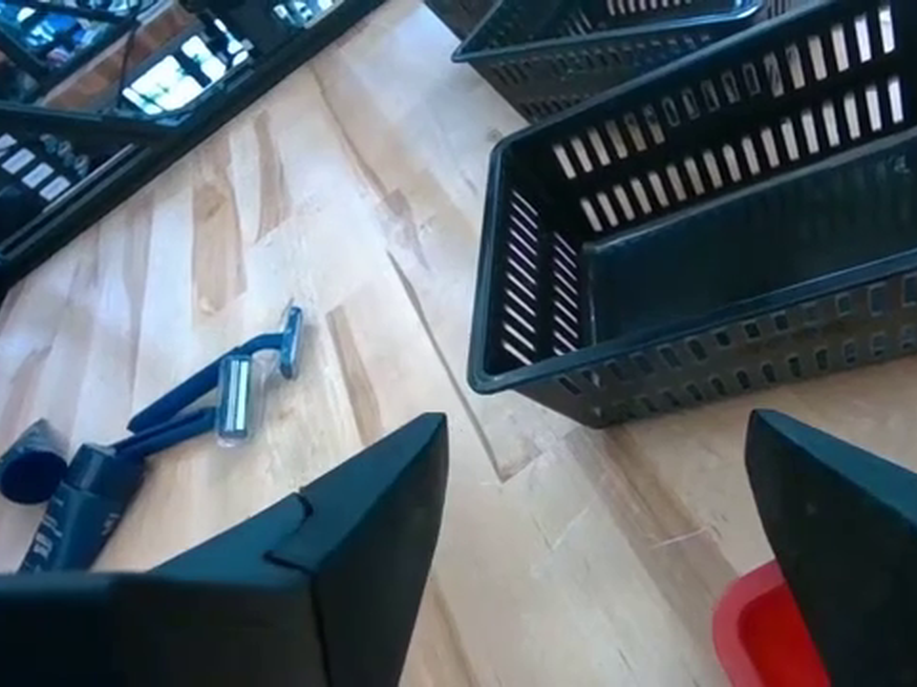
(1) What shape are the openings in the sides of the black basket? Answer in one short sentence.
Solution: They are narrow, elongated slots.
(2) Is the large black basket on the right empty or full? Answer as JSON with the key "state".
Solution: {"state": "empty"}
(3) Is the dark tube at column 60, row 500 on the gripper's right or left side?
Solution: left
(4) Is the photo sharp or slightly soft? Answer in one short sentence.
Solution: The photo is slightly soft, with fine details smeared.
